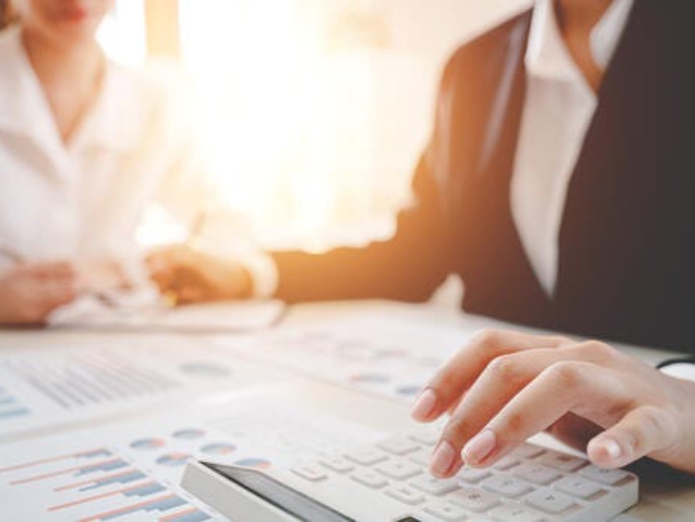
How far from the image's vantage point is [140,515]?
37 cm

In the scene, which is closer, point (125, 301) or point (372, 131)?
point (125, 301)

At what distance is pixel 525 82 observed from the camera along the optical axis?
3.25ft

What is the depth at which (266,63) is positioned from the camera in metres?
2.92

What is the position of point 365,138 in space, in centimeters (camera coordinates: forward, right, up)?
(282, 7, 48)

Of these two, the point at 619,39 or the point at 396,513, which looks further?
the point at 619,39

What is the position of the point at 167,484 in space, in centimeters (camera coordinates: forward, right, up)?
(41, -10, -13)

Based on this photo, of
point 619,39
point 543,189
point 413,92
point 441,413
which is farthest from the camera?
point 413,92

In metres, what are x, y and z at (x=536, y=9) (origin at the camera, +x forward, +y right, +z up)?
(0.99, 0.26, 0.34)

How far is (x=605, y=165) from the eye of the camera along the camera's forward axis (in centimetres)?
86

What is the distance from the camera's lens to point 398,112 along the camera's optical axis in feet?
9.25

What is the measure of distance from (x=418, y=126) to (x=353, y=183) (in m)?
0.33

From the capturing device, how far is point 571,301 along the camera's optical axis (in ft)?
3.09

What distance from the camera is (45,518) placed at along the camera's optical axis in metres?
0.37

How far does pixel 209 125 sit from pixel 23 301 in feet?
6.78

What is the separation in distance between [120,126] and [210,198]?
24 cm

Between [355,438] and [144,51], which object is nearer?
[355,438]

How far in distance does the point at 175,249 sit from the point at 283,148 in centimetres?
187

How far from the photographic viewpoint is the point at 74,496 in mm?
397

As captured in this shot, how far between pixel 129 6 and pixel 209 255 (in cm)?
200

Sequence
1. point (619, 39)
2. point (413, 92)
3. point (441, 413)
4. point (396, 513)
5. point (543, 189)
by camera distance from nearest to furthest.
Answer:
point (396, 513)
point (441, 413)
point (619, 39)
point (543, 189)
point (413, 92)

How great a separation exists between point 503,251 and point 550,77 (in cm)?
24

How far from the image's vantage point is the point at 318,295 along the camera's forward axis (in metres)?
1.10
